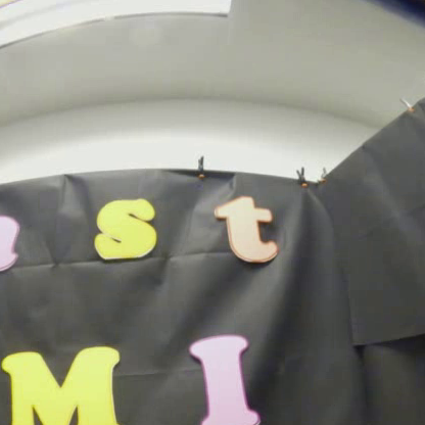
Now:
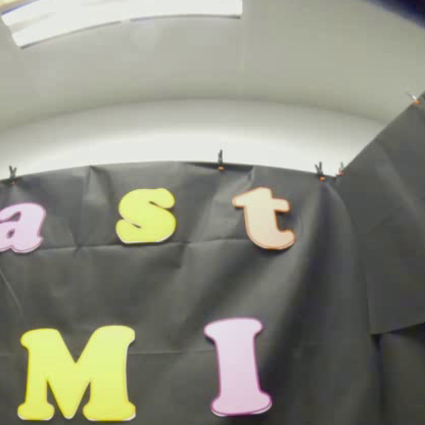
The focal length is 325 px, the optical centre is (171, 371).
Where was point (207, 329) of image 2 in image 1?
[193, 348]
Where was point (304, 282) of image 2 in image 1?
[288, 295]
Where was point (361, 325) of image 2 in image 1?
[344, 336]
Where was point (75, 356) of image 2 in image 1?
[59, 379]
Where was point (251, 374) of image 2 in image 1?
[239, 392]
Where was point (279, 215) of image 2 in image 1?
[262, 225]
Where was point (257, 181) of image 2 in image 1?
[239, 189]
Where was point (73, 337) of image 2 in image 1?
[55, 360]
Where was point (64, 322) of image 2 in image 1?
[46, 344]
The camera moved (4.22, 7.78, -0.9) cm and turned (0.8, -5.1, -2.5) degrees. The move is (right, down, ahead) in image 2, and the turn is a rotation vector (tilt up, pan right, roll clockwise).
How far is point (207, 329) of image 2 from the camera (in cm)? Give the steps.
Same point in image 1: (193, 348)
Lens distortion: too large to triangulate
Depth by eye ~ 91.6 cm
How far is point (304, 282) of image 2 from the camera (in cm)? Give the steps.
Same point in image 1: (288, 295)
Lens distortion: too large to triangulate
Depth by eye ~ 90.3 cm
